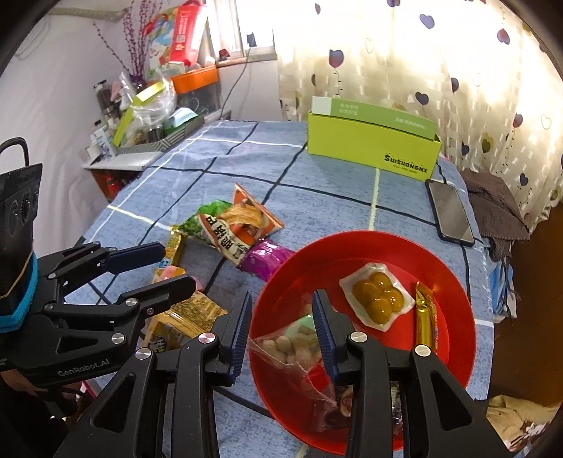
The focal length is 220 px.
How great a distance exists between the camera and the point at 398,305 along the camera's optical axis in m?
0.189

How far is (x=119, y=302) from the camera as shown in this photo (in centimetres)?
9.4

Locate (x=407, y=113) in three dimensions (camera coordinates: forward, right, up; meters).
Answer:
(0.285, 0.223, 0.220)

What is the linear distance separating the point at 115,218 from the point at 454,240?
0.624 meters

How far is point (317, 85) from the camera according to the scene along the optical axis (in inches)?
22.12

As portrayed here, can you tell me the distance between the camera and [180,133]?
1.957 ft

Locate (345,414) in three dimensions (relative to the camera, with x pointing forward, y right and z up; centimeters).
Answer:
(13.5, 5.5, -15.0)

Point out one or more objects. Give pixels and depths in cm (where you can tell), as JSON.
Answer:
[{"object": "chestnut pack", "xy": [378, 294], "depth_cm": 19.9}, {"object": "gold stick sachet", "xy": [426, 317], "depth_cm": 17.2}, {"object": "clear nut bag", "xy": [292, 349]}]

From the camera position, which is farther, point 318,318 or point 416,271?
point 416,271

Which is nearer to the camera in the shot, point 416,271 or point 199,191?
point 416,271

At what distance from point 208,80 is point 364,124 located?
673mm

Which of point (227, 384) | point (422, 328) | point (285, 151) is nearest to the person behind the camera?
point (227, 384)

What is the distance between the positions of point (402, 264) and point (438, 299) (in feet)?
0.212

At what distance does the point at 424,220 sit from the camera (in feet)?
0.957

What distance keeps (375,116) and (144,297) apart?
1.360 ft

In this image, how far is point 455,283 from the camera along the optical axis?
0.550 feet

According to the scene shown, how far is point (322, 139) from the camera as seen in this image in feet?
1.308

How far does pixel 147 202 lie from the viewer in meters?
0.371
